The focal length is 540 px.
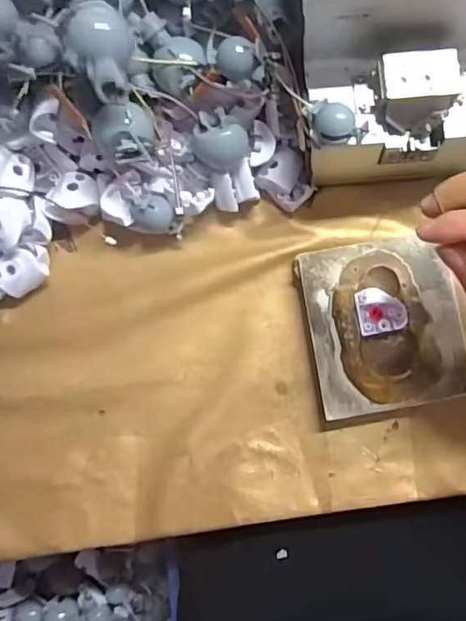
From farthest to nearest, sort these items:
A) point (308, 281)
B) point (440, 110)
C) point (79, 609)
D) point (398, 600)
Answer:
point (79, 609) > point (398, 600) > point (308, 281) > point (440, 110)

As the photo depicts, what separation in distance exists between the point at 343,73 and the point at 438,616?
504 millimetres

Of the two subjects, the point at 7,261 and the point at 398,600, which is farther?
the point at 398,600

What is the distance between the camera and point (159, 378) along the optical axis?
1.325ft

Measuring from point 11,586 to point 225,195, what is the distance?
514 mm

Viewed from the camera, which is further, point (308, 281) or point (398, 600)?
point (398, 600)

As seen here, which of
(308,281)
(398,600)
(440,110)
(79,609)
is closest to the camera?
(440,110)

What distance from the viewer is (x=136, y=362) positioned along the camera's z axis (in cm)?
40.7

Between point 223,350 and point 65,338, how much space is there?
117 millimetres

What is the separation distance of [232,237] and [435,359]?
171 mm

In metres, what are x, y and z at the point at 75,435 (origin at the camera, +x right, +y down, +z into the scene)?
(-0.109, 0.088, 0.416)

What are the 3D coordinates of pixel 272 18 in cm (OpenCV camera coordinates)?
(2.5, -17.8, 32.2)

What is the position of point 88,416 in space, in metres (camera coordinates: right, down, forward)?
(-0.100, 0.074, 0.415)

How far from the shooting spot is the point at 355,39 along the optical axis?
32.3cm

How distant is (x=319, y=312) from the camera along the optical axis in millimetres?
372

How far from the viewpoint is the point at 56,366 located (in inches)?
16.60

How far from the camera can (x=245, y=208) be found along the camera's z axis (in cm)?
40.9

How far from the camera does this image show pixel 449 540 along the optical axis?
0.525 m

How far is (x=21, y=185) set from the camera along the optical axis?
1.285ft

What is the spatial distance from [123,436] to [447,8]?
354mm

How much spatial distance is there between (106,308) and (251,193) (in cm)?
13.5

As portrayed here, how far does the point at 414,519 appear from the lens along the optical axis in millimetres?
542

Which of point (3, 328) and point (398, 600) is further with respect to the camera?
point (398, 600)
